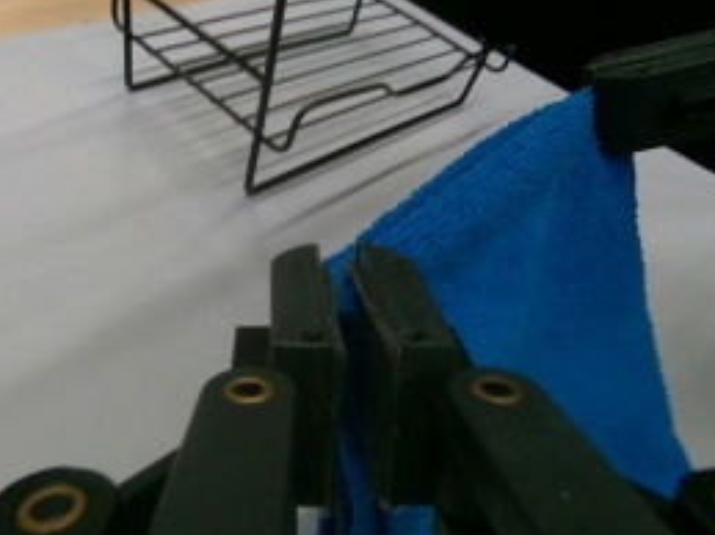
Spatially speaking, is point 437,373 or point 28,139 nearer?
point 437,373

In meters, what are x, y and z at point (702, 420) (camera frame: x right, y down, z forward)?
(0.146, 0.065, 0.277)

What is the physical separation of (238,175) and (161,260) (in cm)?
7.4

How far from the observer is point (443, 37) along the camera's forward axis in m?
0.469

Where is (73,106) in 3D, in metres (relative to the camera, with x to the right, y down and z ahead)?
(-0.152, -0.087, 0.303)

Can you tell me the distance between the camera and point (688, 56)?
0.603ft

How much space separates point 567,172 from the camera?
0.178 metres

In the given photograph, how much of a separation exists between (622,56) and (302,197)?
0.527ft

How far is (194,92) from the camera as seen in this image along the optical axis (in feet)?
1.133

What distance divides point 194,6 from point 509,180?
13.59 inches

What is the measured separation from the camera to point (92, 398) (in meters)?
0.197

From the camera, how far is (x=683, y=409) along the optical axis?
0.279 meters

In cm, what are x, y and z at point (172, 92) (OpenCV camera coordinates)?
(-10.9, -10.3, 33.9)

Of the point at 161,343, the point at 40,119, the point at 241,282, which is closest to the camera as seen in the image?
the point at 161,343

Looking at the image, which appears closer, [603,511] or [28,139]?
[603,511]

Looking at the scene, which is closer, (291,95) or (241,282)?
(241,282)

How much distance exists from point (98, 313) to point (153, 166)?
9.6 centimetres

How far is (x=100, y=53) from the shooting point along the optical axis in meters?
0.344

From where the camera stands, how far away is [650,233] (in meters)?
0.373

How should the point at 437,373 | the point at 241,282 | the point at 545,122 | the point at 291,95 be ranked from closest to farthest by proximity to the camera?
1. the point at 437,373
2. the point at 545,122
3. the point at 241,282
4. the point at 291,95

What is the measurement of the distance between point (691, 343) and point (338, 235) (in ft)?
0.587

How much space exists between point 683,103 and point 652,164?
0.925ft

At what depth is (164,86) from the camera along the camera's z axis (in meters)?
0.340
